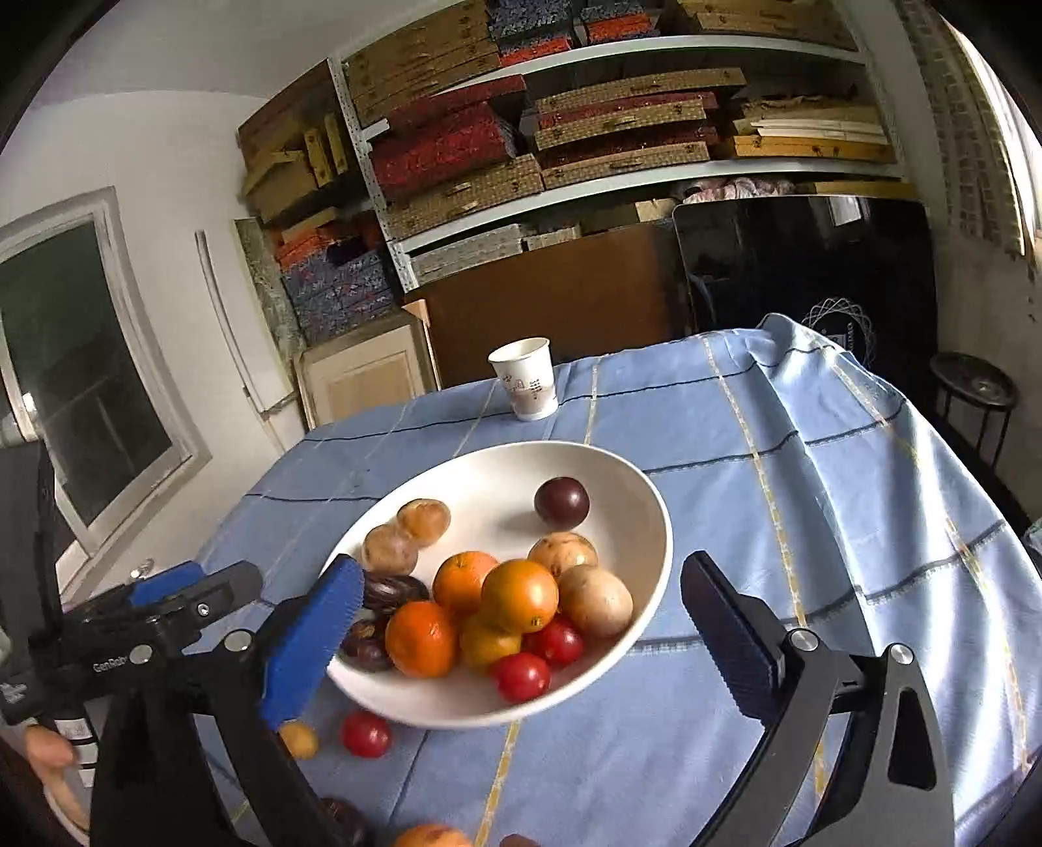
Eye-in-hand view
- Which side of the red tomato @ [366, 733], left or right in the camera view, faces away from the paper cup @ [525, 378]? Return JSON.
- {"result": "left"}
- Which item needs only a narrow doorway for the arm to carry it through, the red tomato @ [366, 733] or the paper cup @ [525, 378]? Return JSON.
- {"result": "the red tomato"}
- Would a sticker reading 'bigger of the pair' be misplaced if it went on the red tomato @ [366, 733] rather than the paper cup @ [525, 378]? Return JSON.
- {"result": "yes"}
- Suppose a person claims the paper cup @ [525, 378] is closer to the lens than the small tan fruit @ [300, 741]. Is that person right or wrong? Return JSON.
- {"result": "wrong"}
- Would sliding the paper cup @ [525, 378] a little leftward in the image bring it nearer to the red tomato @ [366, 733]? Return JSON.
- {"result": "yes"}
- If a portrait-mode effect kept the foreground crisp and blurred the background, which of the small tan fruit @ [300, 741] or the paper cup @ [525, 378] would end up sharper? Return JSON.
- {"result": "the small tan fruit"}
